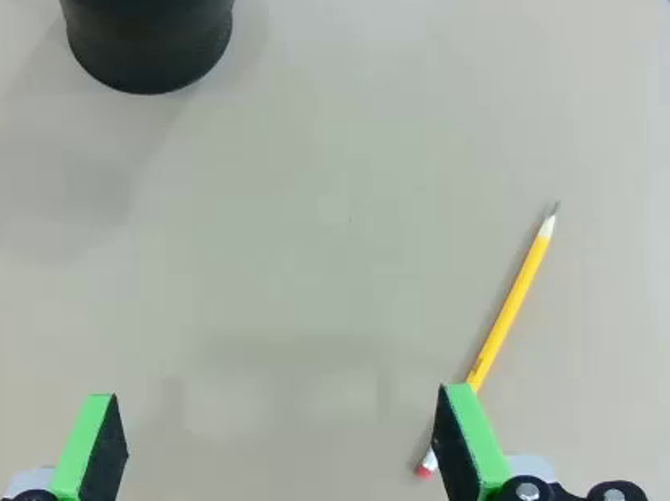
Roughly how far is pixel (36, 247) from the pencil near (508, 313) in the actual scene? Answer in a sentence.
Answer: The estimated distance from the pencil near (508, 313) to pixel (36, 247) is 9.0 inches.
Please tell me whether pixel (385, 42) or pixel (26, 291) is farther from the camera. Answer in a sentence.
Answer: As for pixel (385, 42) and pixel (26, 291), the farther away is pixel (385, 42).
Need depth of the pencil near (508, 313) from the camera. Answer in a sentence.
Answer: The pencil near (508, 313) sits 11.4 inches from the camera.
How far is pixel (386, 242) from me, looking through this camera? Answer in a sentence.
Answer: In camera coordinates, pixel (386, 242) has a depth of 11.2 inches.
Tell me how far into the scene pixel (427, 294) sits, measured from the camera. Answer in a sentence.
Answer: In camera coordinates, pixel (427, 294) has a depth of 11.3 inches.
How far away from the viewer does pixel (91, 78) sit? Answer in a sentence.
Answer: From the lens, pixel (91, 78) is about 10.1 inches away.
